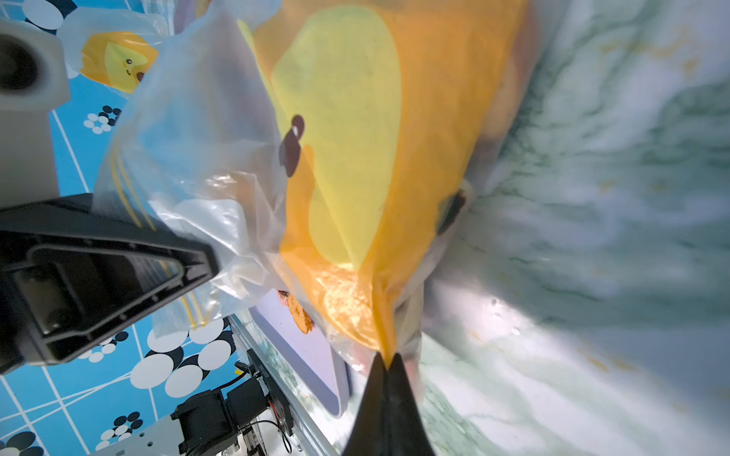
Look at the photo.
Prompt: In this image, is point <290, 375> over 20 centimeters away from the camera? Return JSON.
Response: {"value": true}

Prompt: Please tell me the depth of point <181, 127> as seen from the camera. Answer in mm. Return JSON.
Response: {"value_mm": 116}

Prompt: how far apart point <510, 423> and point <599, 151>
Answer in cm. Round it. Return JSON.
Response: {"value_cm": 10}

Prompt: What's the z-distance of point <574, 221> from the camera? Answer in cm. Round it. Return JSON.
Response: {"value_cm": 8}

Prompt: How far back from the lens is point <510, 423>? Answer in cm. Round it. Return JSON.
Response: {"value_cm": 11}

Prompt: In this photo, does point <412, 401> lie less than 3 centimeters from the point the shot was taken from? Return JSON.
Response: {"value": false}

